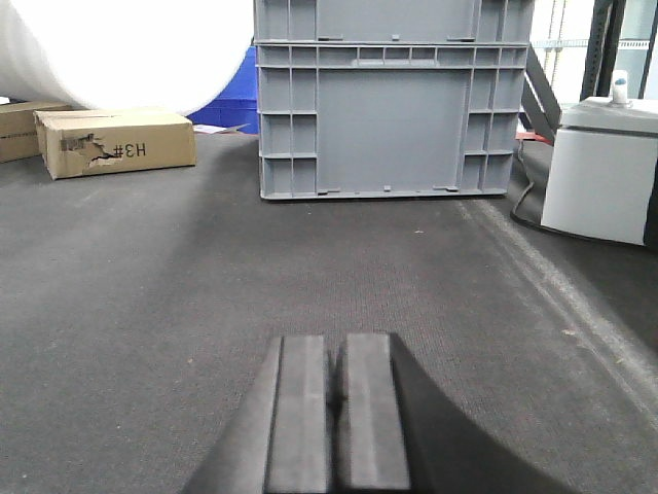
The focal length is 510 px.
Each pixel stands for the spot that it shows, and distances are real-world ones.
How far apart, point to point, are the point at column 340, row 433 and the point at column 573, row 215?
It's about 0.621 m.
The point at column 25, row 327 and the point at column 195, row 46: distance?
roughly 0.931 m
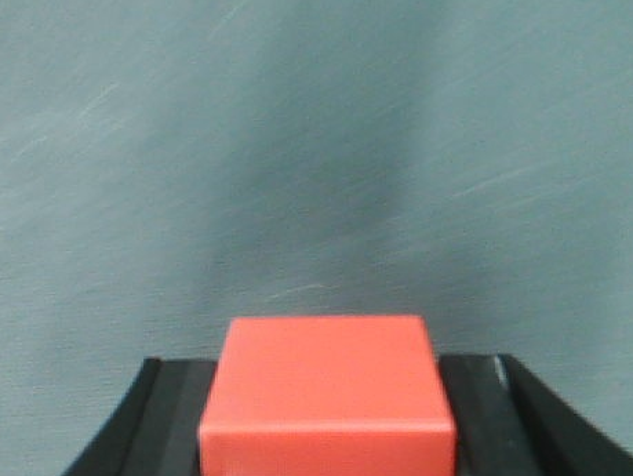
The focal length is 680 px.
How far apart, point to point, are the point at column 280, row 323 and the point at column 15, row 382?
It's about 0.128 m.
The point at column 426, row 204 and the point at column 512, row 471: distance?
roughly 0.111 m
